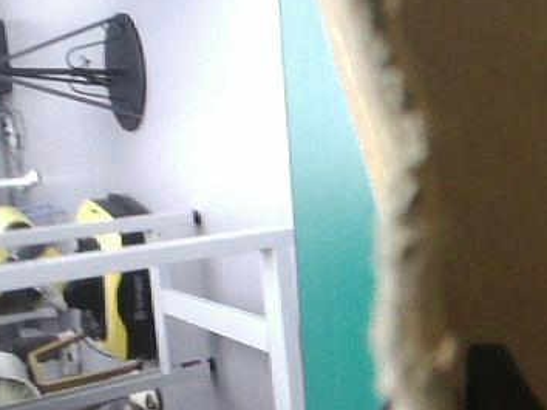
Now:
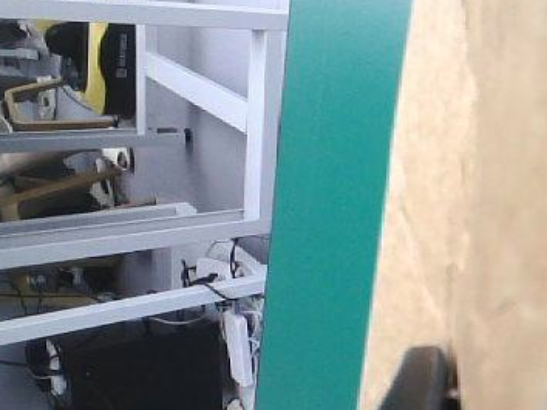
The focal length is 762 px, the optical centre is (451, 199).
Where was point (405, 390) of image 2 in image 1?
on the gripper
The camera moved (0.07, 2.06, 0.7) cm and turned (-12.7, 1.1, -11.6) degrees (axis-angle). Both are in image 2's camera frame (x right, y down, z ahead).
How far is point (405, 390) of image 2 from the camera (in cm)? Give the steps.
Match in image 1: it moves with the camera, so can't triangulate
Depth ≈ 10.0 cm
